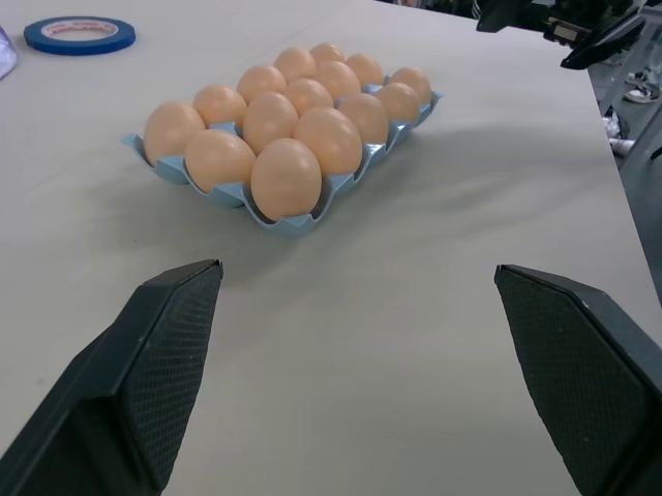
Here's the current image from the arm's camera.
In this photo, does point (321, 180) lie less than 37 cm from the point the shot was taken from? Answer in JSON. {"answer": true}
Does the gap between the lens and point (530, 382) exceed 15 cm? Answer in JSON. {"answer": false}
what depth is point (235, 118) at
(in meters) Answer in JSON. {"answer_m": 0.271}
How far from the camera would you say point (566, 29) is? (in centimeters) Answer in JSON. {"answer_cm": 33.5}
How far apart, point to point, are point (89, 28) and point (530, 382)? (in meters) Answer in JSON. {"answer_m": 0.620}
